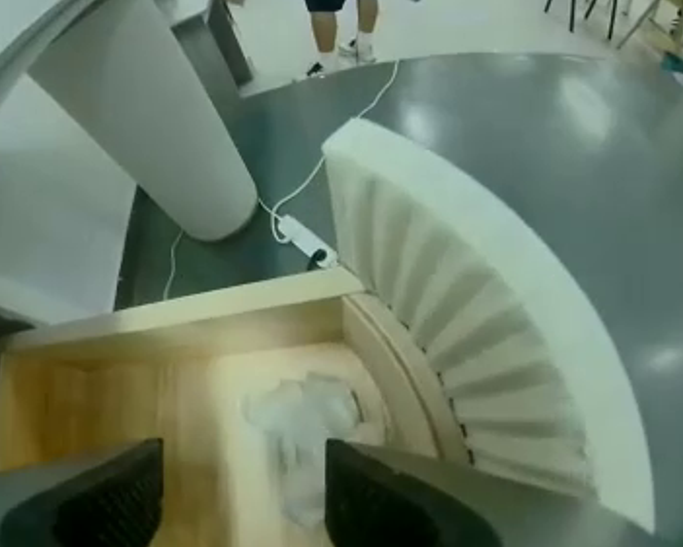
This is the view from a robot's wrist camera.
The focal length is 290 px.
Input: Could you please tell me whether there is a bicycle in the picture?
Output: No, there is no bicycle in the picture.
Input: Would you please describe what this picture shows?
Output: A gripper is held over an open wooden drawer with a curved, pleated white front and some crumpled translucent material inside, while a white power strip lies on the grey floor and a person's legs are visible in the background.
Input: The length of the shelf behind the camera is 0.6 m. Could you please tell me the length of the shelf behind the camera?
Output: 0.6 m
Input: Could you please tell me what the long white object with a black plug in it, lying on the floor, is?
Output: It appears to be a power strip.
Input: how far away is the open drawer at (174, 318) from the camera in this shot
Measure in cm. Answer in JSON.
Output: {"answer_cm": 13.6}
